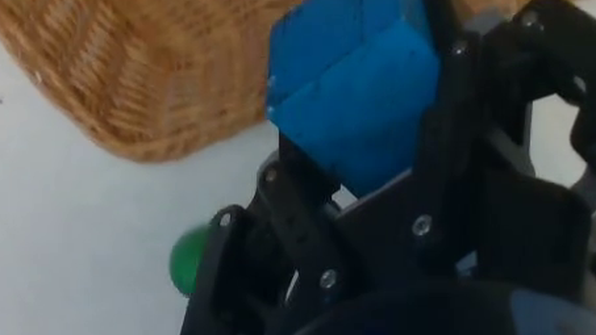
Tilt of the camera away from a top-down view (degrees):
36
